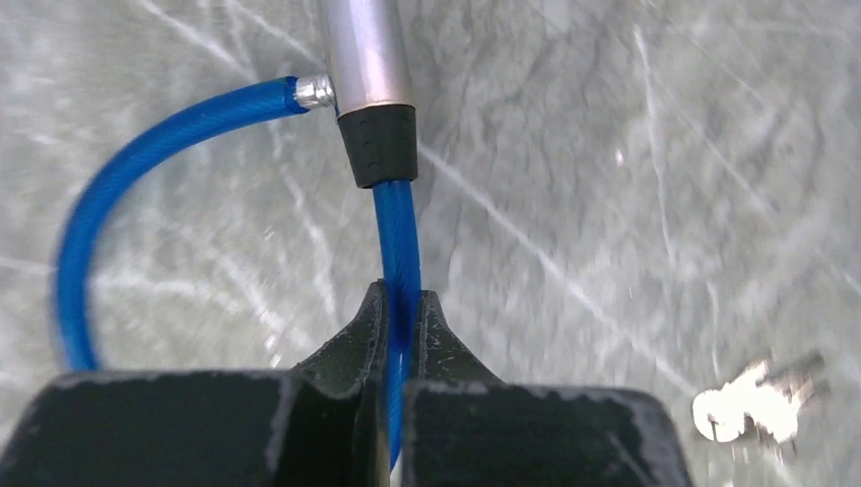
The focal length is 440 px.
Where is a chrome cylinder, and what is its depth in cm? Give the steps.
Position in the image: (362, 38)
Edges: (327, 59), (403, 47)
Size in the image = √((403 − 327)² + (59 − 47)²) = 77 px
Actual size ≈ 2.3 cm
Distance from the camera = focal length × actual size / size in the image = 440 × 2.3 / 77 = 13.1 cm
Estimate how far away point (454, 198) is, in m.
0.182
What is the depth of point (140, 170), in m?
0.177
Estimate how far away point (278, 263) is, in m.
0.198
